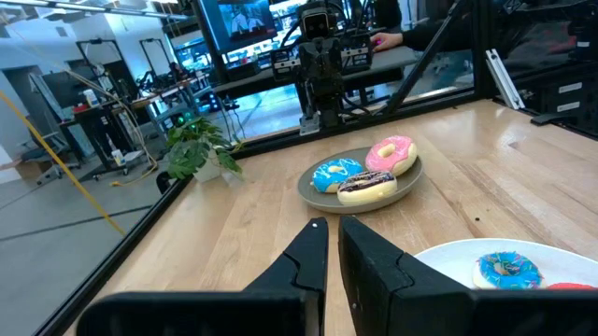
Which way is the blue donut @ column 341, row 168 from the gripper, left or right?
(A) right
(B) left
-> (A)
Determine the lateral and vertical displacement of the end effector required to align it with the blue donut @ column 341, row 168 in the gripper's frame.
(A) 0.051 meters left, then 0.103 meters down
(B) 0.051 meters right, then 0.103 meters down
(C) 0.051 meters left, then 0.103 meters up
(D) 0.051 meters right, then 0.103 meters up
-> (B)
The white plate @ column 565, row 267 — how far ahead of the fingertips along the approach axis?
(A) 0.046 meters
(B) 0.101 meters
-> (B)
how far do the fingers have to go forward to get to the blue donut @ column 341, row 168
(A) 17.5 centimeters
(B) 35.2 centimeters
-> (B)
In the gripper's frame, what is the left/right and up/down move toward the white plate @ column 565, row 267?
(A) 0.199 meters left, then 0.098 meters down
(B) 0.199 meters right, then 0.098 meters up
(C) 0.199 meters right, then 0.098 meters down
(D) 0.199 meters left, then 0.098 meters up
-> (C)
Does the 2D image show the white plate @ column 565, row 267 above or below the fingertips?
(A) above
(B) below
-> (B)
